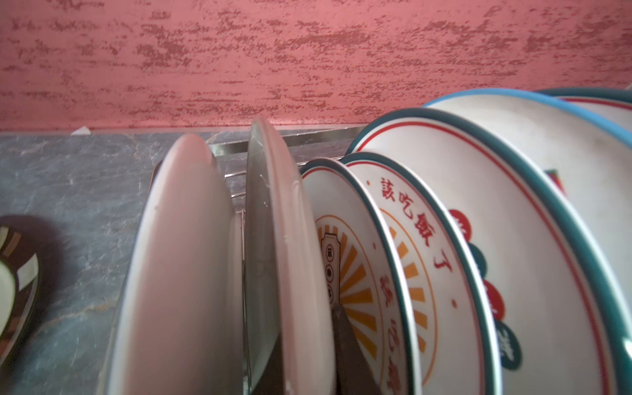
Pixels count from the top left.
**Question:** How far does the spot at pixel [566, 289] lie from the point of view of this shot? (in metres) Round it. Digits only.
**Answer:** 0.07

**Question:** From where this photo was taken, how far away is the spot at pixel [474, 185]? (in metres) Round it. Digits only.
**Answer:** 0.09

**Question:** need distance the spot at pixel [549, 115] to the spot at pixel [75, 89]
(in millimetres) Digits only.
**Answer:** 542

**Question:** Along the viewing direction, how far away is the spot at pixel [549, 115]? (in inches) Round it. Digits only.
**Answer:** 4

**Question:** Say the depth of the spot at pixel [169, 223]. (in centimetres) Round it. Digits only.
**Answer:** 7

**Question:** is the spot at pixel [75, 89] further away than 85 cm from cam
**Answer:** no

